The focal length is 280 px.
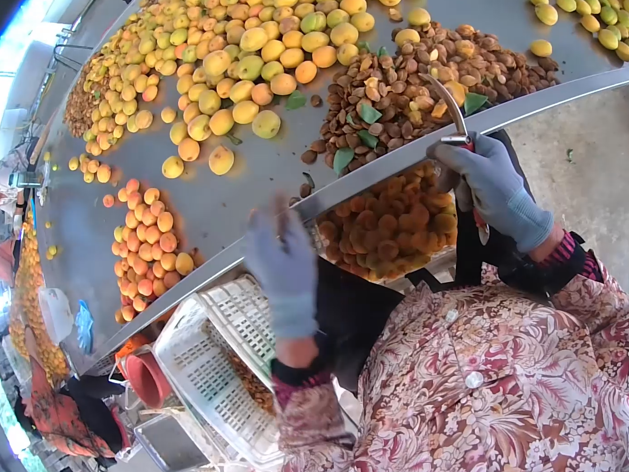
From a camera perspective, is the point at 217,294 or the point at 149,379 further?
the point at 149,379

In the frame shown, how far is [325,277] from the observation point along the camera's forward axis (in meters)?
0.47

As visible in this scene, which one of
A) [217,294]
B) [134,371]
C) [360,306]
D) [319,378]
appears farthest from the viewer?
[134,371]

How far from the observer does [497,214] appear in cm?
21.5

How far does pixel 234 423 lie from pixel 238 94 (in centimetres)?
93.5

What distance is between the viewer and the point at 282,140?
0.42 metres

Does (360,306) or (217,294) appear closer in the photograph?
(360,306)

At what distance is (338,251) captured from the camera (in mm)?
645

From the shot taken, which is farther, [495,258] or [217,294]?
[217,294]

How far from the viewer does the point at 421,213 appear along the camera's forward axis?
1.667 feet

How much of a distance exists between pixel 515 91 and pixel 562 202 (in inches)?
20.80

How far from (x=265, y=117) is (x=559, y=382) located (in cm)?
45.5

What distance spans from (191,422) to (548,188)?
4.463 feet

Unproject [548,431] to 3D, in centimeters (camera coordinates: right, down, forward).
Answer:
(12.9, 11.2, 8.5)

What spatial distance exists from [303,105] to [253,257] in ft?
0.83

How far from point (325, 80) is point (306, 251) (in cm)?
30.1

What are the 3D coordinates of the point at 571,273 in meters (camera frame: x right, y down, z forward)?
(0.236, 0.029, 0.174)

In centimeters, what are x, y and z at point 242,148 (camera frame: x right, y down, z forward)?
(-12.4, -14.6, 44.2)

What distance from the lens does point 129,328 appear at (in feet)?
1.80

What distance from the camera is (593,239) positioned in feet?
1.66

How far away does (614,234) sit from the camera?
474mm

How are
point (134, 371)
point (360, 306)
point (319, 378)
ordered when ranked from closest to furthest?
point (319, 378), point (360, 306), point (134, 371)

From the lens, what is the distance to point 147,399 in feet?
2.78
